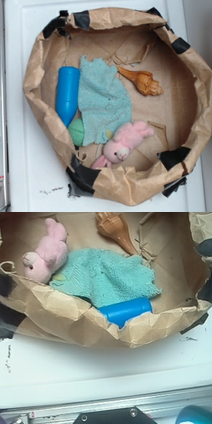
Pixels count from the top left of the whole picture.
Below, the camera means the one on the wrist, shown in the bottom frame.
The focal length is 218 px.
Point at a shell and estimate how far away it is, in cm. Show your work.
Location: (114, 228)
Endpoints: (102, 235), (128, 227)
Span in pixels = √((128 − 102)² + (235 − 227)²) = 27 px
Real span ≈ 3.7 cm
Distance = focal length × real span / span in pixels = 218 × 3.7 / 27 = 29.9 cm
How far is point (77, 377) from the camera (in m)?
0.290
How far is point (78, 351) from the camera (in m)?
0.291
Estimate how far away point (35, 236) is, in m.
0.299
